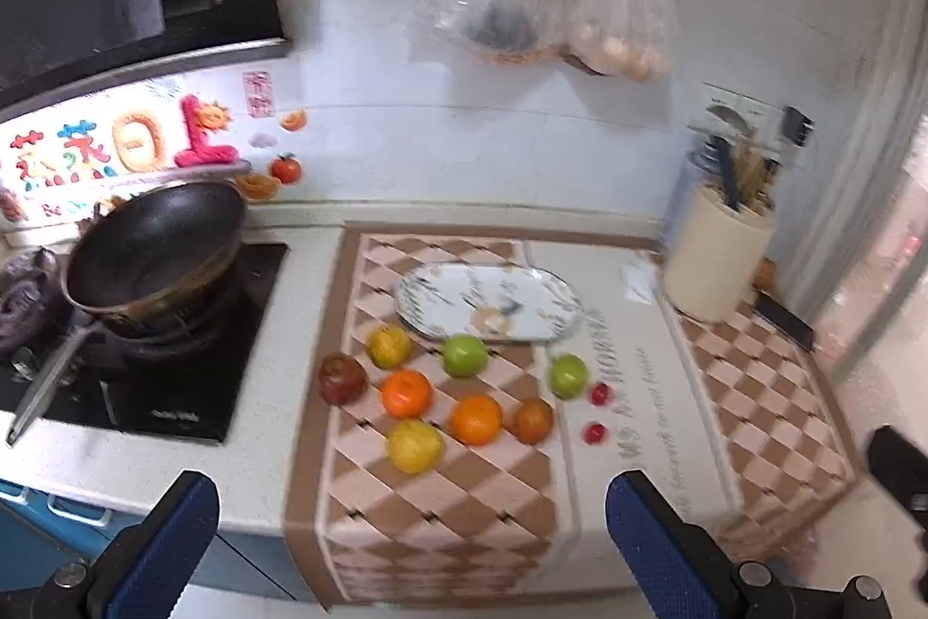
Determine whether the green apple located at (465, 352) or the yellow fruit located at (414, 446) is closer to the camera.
yellow fruit
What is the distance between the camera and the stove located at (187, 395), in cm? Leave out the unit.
59.6
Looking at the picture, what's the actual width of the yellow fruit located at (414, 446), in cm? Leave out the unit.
6.2
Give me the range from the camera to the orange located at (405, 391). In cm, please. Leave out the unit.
56.1
